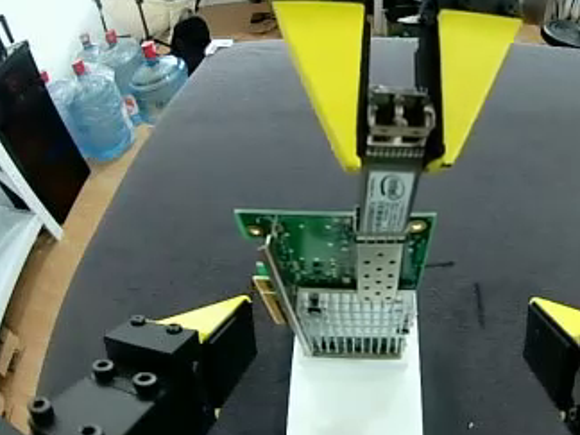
pixel 163,83 camera depth: 134.4 centimetres
range to the network card located at 333,247: 13.8 centimetres
more remote of the optical module located at 394,149 and the metal network port located at 380,264: The metal network port
measured depth of pixel 371,246: 11.9 centimetres
camera range gap pixel 312,190 over pixel 466,242: 6.5 centimetres
greater camera distance (pixel 230,133, pixel 111,115): Pixel 111,115
